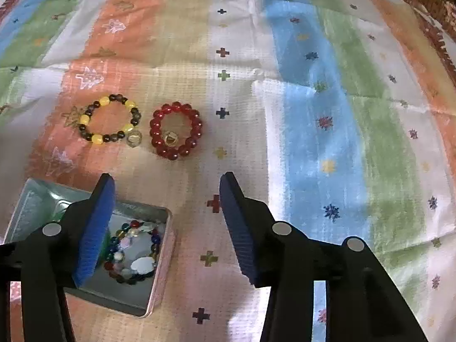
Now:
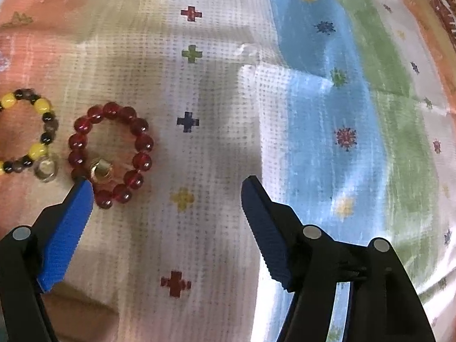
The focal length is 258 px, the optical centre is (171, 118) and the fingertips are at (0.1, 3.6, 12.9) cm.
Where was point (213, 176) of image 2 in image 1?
[238, 140]
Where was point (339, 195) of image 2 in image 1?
[323, 158]
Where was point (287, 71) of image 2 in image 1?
[282, 83]
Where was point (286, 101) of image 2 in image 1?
[283, 101]
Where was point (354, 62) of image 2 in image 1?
[333, 77]
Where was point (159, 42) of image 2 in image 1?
[204, 68]
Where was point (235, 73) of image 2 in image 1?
[250, 85]
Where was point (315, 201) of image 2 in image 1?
[305, 160]
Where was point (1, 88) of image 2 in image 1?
[97, 93]
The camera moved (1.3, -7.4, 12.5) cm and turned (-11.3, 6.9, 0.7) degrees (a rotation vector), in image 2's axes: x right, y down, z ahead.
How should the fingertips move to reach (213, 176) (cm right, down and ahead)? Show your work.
Same point in image 1: (238, 140)
Lens distortion: small
Corrected for the turn = (238, 140) rotated by (11.3, -6.9, -0.7) degrees = (206, 88)
Shift in y = 88 - 176 = -88 px
Pixels from centre = 88 - 118 = -30 px
Depth = (focal length × move down - pixels from centre × move ahead) / shift = (258 × (-7.4) - (-30) × 12.5) / (-88) = (-1909.2 - (-375)) / (-88) = -1534.2 / (-88) = 17.4 cm
Right of the camera = (x - centre x) × depth / focal length = (213 - 171) × 17.4 / 258 = 2.8 cm
Down from the camera = (y - centre y) × depth / focal length = (176 - 118) × 17.4 / 258 = 3.9 cm
Offset = (right, down, depth) - fingertips = (2.8, 3.9, 17.4) - (0.1, 3.6, 12.9) = (2.7, 0.3, 4.5) cm
Between the fingers? no
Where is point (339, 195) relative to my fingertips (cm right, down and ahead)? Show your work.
Same point in image 1: (323, 158)
Lens distortion: too large to triangulate
Depth ≈ 17.2 cm
Right of the camera ≈ 13.8 cm
Down from the camera ≈ 6.3 cm
Offset = (right, down, depth) - fingertips = (13.8, 6.3, 17.2) - (0.1, 3.6, 12.9) = (13.7, 2.7, 4.3) cm
Between the fingers? no
